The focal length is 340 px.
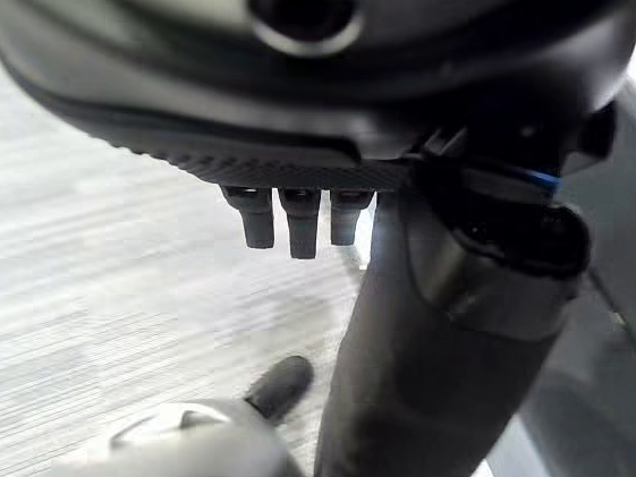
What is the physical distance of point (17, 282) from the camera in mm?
581

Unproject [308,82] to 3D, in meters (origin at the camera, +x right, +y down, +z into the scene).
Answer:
(-0.001, -0.023, 0.052)

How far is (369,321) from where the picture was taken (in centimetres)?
6.8

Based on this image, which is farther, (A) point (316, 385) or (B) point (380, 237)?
(A) point (316, 385)

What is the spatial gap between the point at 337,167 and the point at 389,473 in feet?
0.222

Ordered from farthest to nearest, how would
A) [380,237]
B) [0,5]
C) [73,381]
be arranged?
[73,381] → [380,237] → [0,5]

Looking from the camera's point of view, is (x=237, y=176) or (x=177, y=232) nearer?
(x=237, y=176)

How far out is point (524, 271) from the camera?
0.050 metres

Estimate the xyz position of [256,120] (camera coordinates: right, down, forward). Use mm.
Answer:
(-10, -20, 59)

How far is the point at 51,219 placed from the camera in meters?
0.624

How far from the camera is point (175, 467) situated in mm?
165

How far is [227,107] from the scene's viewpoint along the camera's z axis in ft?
0.188

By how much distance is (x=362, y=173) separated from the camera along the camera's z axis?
7.3 centimetres

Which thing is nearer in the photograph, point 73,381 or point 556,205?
point 556,205

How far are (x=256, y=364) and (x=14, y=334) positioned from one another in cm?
37.2

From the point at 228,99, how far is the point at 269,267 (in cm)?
56.4

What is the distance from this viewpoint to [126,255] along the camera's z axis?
60.6cm

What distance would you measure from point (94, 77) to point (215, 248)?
0.584 meters

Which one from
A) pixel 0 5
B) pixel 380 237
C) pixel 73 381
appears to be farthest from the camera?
pixel 73 381

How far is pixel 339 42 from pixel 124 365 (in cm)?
61.8

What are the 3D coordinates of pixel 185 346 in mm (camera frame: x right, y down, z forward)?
(-210, 172, 554)

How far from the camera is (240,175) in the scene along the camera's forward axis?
0.082 meters

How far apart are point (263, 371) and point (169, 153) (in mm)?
531
